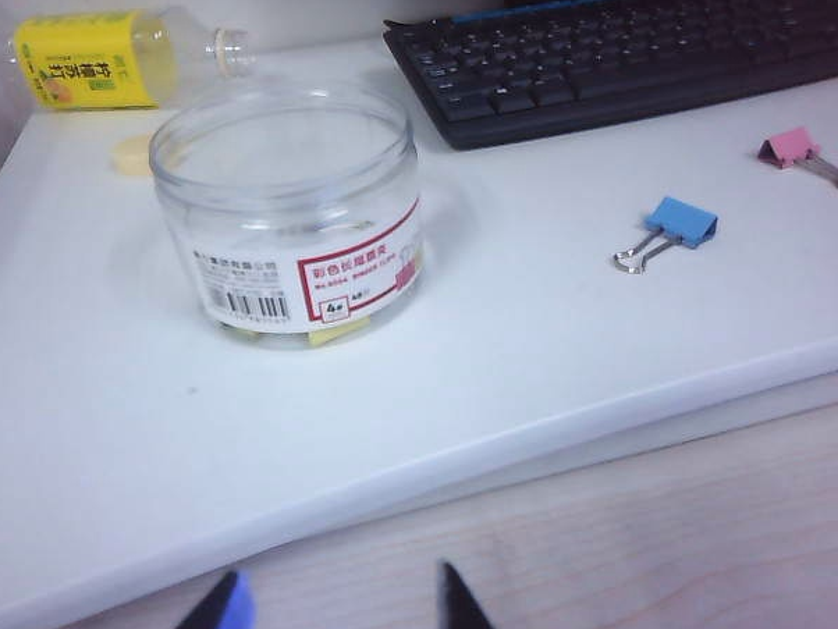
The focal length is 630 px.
Along the gripper's own up/down axis, how far is the yellow bottle at pixel (100,60) from the gripper's pointing line? I need it in centimeters. A rough figure will do. Say it as you would aloud.
Answer:
up: three centimetres
On which side, left or right, of the fingers is the yellow bottle at pixel (100,60)?
Answer:
left
How far is the yellow clips at pixel (338,329) in front of your fingers, counting only the direction they point? I need it in centimeters. A rough figure will do. Say it as you would aloud.
Answer:
fifteen centimetres
